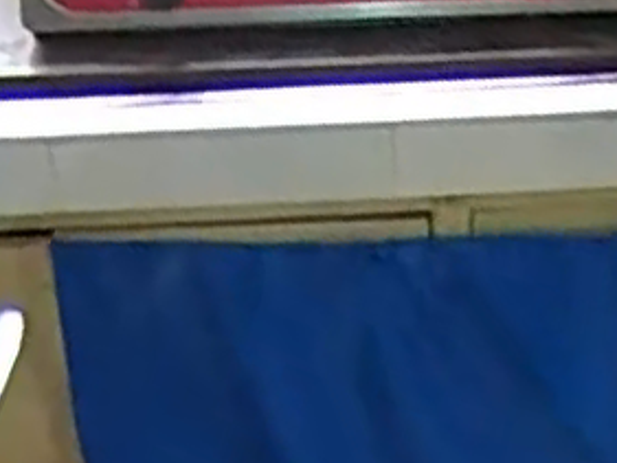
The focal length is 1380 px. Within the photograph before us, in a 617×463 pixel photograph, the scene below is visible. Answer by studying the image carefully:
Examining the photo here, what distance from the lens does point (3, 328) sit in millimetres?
1269

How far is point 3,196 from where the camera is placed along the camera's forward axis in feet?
4.321

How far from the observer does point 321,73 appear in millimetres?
1283

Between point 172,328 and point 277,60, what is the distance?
0.322m

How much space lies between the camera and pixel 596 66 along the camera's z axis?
1.274 meters

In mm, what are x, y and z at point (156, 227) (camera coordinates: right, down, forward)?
(-147, -5, 1350)

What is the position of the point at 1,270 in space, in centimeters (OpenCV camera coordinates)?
(-29.7, 3.8, 135.4)

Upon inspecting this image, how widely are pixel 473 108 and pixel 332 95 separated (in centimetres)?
13.2

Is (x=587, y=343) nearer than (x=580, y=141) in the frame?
No

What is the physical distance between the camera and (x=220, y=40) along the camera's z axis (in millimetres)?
1288

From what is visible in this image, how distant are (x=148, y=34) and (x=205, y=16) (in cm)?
5.6

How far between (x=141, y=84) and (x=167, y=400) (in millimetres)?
376

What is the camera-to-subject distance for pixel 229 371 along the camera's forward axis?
1.479 metres

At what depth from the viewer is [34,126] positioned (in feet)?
4.278

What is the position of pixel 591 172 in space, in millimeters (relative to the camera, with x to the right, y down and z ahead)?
(268, -56, 1300)

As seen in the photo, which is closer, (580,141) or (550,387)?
(580,141)

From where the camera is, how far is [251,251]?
1.368m

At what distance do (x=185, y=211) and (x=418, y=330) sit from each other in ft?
0.889

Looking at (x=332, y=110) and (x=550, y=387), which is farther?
(x=550, y=387)

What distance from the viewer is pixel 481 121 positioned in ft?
4.240

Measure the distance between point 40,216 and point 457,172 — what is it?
0.397 meters
